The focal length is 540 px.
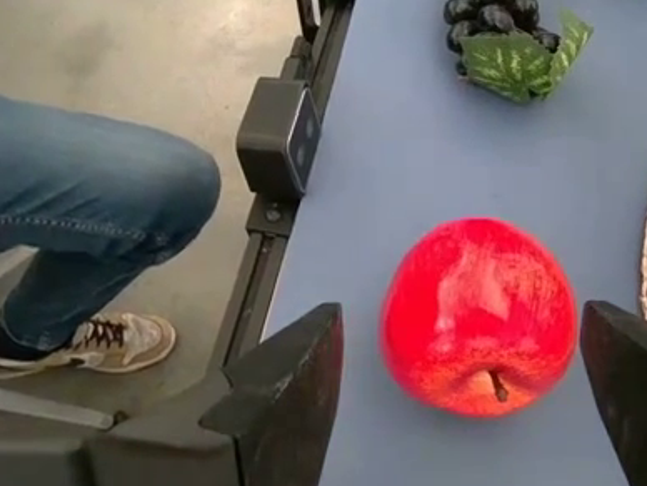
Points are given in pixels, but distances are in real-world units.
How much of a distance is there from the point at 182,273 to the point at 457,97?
95.5 centimetres

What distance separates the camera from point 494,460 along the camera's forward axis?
231 millimetres

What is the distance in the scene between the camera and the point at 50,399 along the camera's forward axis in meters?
1.08

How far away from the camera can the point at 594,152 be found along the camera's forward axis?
29.6 cm

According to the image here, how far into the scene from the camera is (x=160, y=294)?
116.7cm

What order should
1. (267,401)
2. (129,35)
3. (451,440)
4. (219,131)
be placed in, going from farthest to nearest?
(129,35) > (219,131) > (451,440) > (267,401)

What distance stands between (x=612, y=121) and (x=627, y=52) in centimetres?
6.2

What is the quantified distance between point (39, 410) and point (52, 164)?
609 mm

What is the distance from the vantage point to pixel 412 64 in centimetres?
33.0

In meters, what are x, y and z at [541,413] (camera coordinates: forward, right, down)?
(0.238, 0.100, 0.079)

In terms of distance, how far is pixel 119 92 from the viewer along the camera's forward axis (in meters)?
1.40

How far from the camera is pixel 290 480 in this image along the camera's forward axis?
78mm

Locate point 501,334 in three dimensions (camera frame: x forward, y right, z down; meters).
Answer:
(0.183, 0.062, 0.032)

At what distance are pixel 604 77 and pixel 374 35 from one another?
151 millimetres

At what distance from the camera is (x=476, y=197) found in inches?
11.35

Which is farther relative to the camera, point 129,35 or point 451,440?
point 129,35

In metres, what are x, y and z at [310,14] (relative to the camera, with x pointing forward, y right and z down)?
(0.389, -0.008, -0.164)

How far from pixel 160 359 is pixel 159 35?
0.86 metres

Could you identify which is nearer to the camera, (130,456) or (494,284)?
(130,456)

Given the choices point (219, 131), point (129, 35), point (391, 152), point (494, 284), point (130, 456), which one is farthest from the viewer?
point (129, 35)

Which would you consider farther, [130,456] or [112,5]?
[112,5]

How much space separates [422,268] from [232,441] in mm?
153

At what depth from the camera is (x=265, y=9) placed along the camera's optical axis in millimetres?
1511
